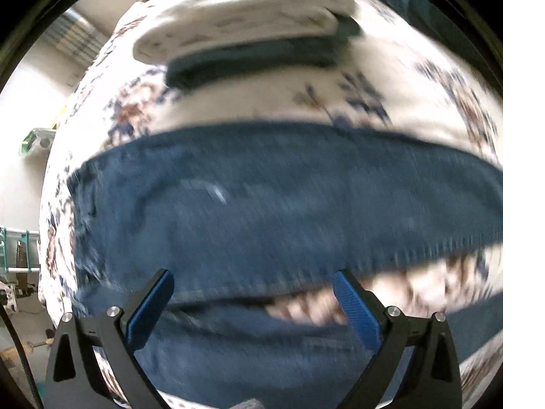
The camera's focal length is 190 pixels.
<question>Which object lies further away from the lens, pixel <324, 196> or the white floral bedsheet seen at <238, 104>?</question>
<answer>the white floral bedsheet seen at <238, 104></answer>
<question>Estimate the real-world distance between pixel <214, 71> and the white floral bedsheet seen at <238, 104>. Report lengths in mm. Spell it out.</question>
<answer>seventy-seven millimetres</answer>
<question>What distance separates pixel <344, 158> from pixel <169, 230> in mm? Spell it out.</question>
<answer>one hundred ninety-seven millimetres</answer>
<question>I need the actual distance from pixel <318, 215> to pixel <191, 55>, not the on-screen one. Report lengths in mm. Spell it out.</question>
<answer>two hundred fifty-two millimetres</answer>
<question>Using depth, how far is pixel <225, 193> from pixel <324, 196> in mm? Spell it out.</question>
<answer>ninety-six millimetres</answer>
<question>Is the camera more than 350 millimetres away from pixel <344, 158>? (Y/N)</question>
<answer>N</answer>
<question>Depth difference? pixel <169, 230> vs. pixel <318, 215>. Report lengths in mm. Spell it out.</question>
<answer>twenty-seven millimetres</answer>
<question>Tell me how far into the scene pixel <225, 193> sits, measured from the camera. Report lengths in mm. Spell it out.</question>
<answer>one hundred ninety-one millimetres</answer>
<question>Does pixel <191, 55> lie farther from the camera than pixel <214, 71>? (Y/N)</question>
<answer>N</answer>
